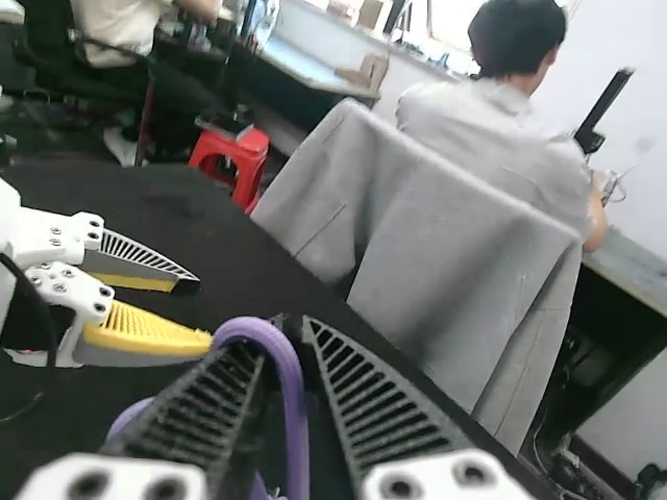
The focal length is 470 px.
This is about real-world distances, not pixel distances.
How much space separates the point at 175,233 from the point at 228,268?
9.9cm

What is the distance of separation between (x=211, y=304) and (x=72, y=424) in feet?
0.70

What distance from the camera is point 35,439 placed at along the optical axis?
38.8cm

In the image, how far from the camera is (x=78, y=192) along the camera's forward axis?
692 millimetres

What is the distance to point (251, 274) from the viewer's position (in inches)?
26.55

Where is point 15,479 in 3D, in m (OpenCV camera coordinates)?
(-0.238, 0.178, 0.357)

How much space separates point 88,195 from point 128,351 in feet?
1.76

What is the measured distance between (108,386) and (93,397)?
0.02 m

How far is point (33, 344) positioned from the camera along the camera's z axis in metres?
0.22

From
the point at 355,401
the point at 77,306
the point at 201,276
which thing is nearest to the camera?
the point at 355,401

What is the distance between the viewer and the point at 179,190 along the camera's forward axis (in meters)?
0.80

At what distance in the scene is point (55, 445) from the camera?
0.39m

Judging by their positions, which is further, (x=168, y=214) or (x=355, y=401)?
(x=168, y=214)

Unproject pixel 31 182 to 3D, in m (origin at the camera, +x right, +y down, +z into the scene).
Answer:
(-0.418, -0.090, 0.671)

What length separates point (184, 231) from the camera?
702 mm

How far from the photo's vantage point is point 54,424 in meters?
0.41

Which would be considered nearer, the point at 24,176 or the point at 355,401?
the point at 355,401
